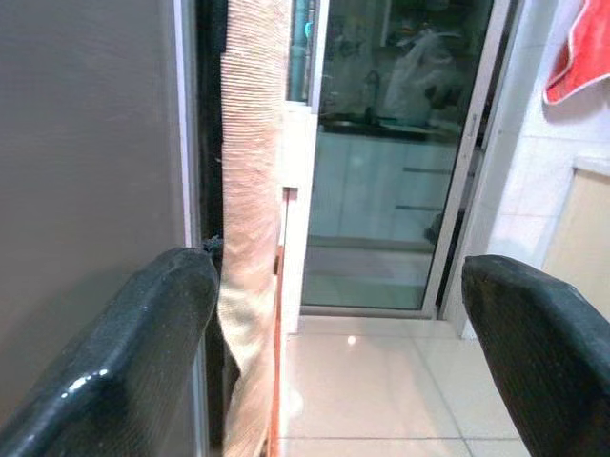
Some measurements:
Question: Which one is more in the foreground, point [516, 343] or point [224, 89]?
Answer: point [516, 343]

Question: Work out how far point [206, 284] is from the camera's viewpoint. Use centimetres.
Answer: 9.1

Question: From where this photo was taken, how far away is point [173, 190], in centimetres?
Answer: 20.4

Question: Point [150, 305] — depth, in centimetres?
Answer: 6.8

Question: What's the camera's distance to point [160, 209], in centimetres?
Answer: 20.8

Question: how far away is point [192, 184] from the camera in this shot
Use centimetres.
Answer: 20.4

Question: Give an estimate of the distance between point [192, 184] and point [224, 89]. Use centimetres.
Answer: 5.2

